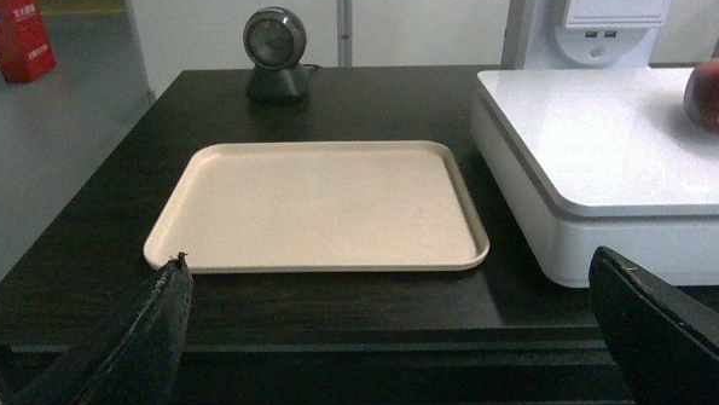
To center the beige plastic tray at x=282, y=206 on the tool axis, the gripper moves 2.8 inches to the left and 8.5 inches down.
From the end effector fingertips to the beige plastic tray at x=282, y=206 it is 15.9 inches.
